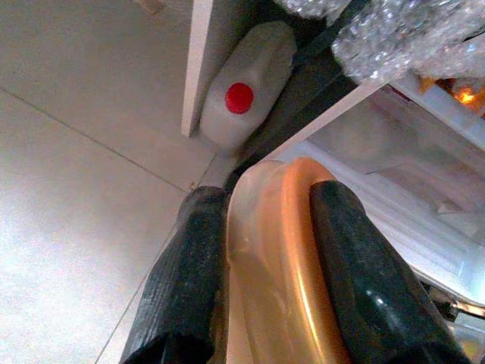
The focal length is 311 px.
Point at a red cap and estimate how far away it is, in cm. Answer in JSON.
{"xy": [246, 86], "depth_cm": 45.0}
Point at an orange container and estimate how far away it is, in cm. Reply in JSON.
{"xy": [277, 259], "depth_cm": 7.0}
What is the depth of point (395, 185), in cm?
60.9
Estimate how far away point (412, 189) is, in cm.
59.6
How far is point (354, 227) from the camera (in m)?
0.067
